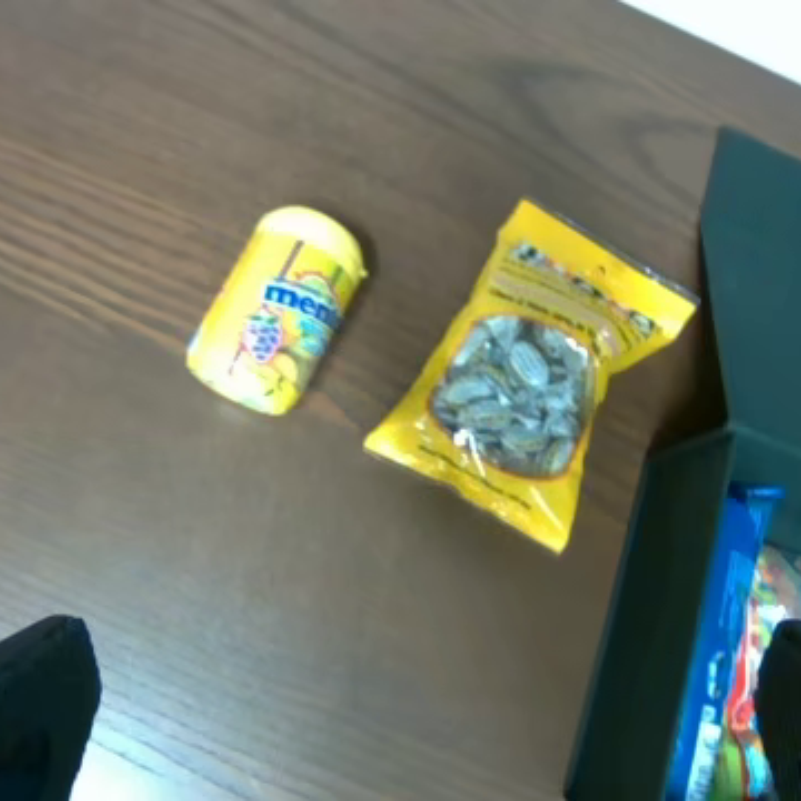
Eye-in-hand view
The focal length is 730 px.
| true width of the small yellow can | 5.5 centimeters |
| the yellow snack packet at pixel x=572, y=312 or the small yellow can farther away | the yellow snack packet |
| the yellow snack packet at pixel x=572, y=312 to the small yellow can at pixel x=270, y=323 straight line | 15.6 centimeters |
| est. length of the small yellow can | 9.6 centimeters |
